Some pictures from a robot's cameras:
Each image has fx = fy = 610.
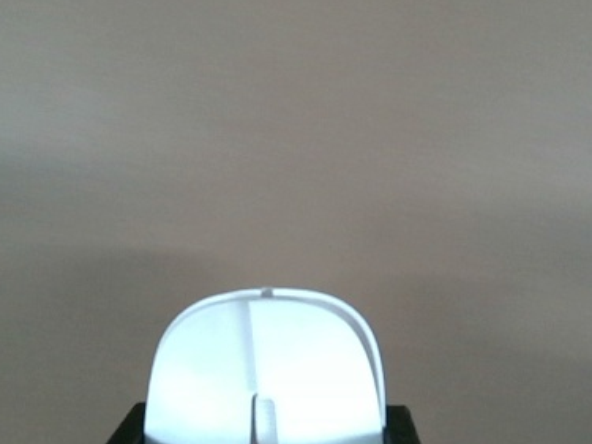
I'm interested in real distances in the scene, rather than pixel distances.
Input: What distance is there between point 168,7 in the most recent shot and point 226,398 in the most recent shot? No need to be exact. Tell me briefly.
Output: 0.18 metres or so.
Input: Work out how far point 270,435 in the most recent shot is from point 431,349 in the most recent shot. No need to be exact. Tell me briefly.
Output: About 0.14 metres apart.
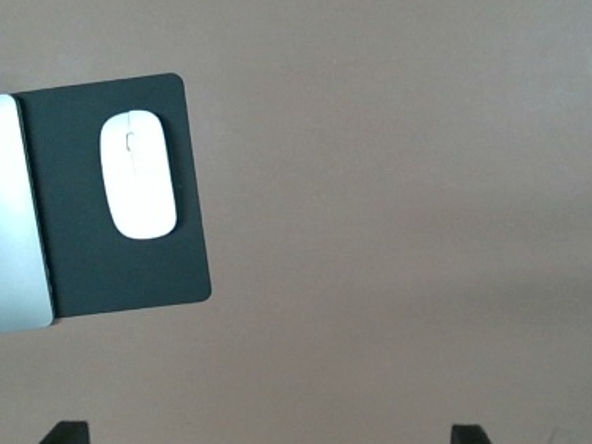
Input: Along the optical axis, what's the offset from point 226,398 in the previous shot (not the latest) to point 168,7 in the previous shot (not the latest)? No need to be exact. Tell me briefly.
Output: It's 0.12 metres farther away.
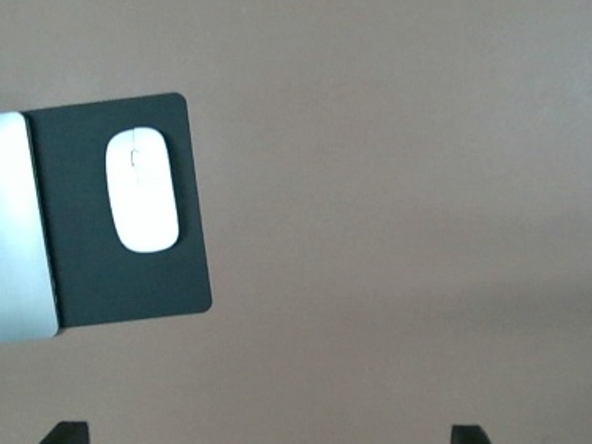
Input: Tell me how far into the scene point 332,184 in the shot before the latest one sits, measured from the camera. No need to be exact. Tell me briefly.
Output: Somewhere near 0.55 metres.
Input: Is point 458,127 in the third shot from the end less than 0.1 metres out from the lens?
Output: no
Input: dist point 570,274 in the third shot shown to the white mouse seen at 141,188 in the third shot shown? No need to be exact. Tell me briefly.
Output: That's roughly 0.41 metres.
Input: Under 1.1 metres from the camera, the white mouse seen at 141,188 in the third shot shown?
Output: yes
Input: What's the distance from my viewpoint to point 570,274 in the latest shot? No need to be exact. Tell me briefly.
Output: 0.58 metres or so.
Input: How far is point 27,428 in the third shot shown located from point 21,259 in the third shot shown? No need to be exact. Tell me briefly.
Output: approx 0.17 metres
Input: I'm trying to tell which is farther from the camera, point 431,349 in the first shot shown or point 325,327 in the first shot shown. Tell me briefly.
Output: That would be point 431,349 in the first shot shown.
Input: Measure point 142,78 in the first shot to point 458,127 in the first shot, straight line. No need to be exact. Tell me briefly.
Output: My estimate is 0.13 metres.
